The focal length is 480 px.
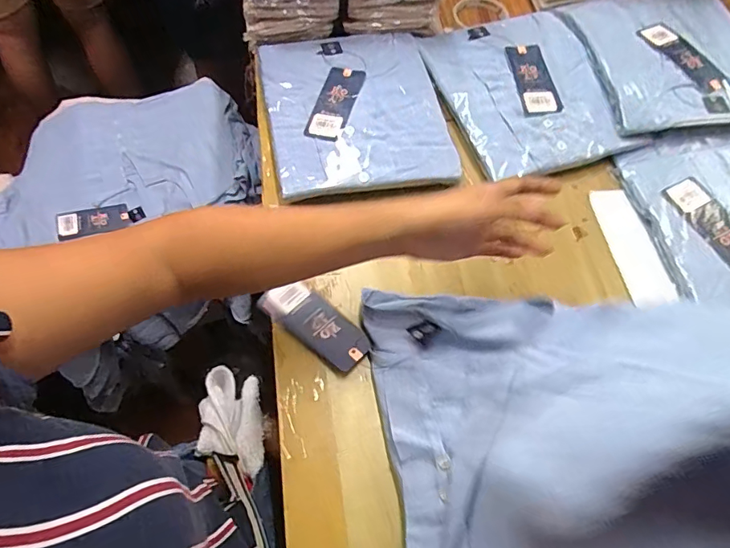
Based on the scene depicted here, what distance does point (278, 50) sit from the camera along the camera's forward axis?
63.7cm

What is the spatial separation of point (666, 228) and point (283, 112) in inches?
17.65

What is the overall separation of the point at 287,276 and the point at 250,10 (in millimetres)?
410

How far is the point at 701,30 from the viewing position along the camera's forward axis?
670 millimetres

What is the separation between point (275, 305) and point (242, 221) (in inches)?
5.49

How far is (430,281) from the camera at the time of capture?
533mm

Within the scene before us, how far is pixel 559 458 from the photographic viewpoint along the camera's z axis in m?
0.222

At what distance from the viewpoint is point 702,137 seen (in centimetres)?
60.1

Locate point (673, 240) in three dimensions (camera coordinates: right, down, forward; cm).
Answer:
(32.7, -3.5, 54.5)

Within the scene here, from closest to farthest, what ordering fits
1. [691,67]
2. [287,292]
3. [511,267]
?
[287,292], [511,267], [691,67]

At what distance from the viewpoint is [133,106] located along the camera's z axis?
2.933 ft

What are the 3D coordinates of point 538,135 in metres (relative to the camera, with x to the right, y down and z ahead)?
(0.200, -0.162, 0.581)

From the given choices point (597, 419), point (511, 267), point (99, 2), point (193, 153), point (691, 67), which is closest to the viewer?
point (597, 419)

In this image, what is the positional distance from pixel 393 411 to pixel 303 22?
50.9 cm

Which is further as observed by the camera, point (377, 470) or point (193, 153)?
point (193, 153)

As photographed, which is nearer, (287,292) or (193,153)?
(287,292)

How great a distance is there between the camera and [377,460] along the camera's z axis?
1.407 ft

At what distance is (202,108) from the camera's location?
88.1 centimetres

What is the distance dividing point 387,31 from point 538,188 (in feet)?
1.220

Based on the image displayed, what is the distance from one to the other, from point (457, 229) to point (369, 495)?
239 millimetres

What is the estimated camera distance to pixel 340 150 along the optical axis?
1.782 ft

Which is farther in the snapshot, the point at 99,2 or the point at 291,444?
the point at 99,2

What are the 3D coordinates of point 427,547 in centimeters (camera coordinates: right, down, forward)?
(4.6, 20.7, 36.5)
